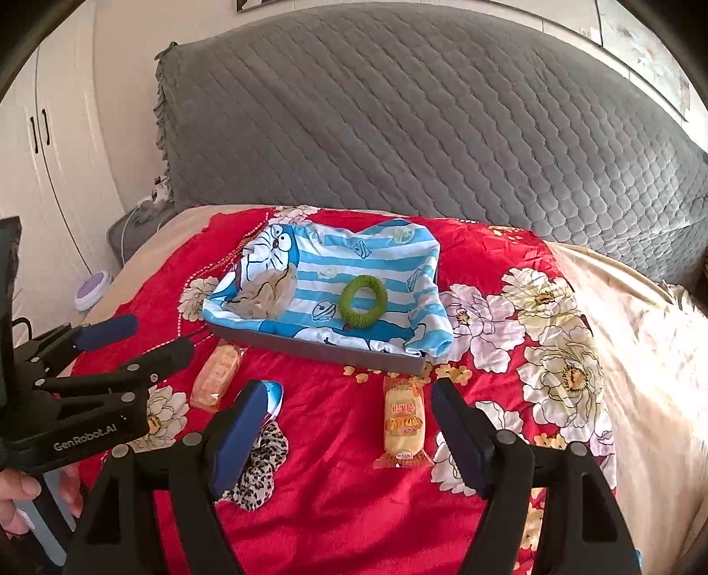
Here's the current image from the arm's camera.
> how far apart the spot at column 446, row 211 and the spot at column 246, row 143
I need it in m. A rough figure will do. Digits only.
0.55
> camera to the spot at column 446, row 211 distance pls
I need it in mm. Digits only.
625
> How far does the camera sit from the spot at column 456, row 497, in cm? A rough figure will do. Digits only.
18
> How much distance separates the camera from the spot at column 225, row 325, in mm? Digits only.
321
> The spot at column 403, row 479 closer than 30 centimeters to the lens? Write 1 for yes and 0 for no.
1
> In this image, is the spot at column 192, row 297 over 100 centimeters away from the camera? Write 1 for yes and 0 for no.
0
